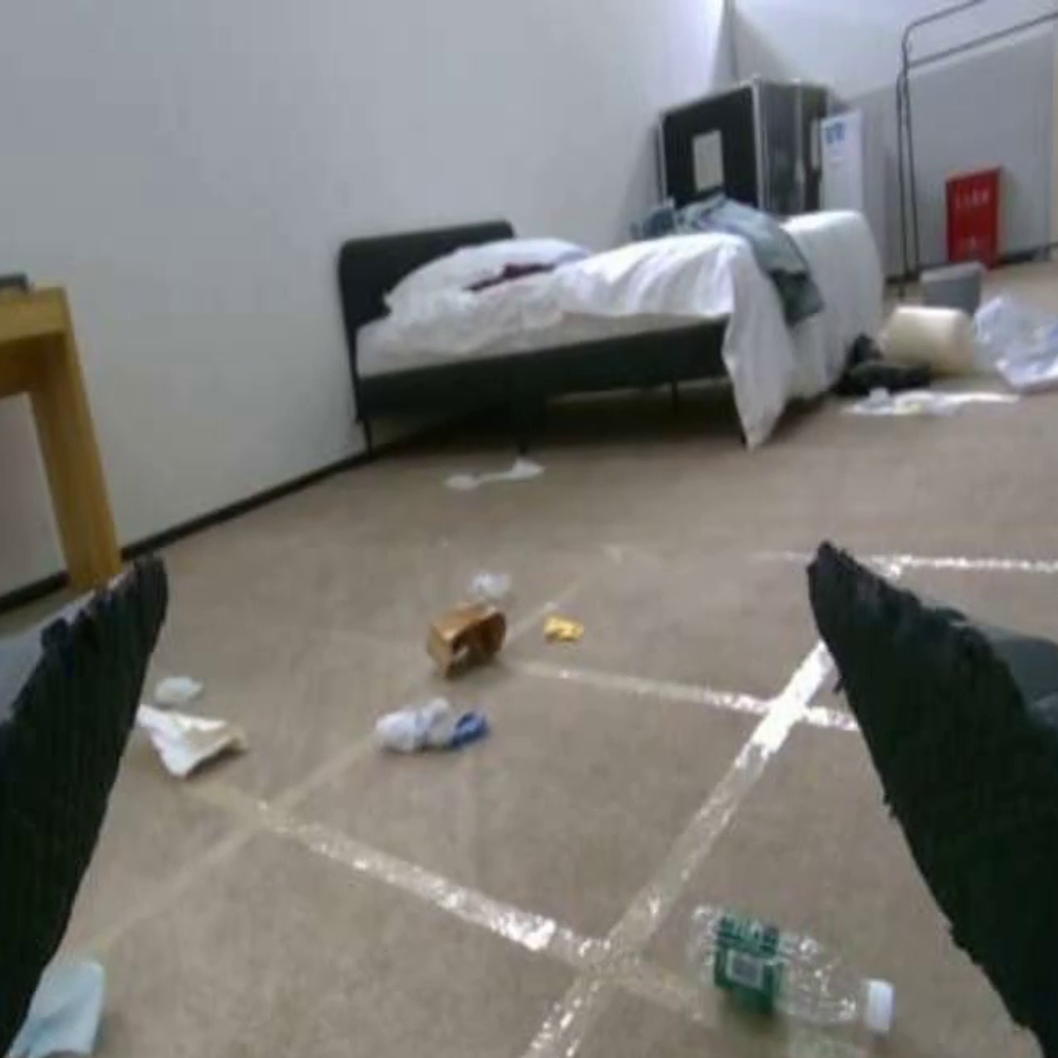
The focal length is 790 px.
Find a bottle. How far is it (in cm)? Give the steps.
Pixel: (778, 972)
Edge pixels: (690, 943), (893, 1011)
Span in pixels = √((893 - 690)² + (1011 - 943)²) = 214 px
Physical span ≈ 19.8 cm
Depth = focal length · physical span / span in pixels = 790 · 19.8 / 214 = 73.1 cm
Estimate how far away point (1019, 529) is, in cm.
165.2
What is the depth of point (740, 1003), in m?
0.772
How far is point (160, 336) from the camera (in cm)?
327.2
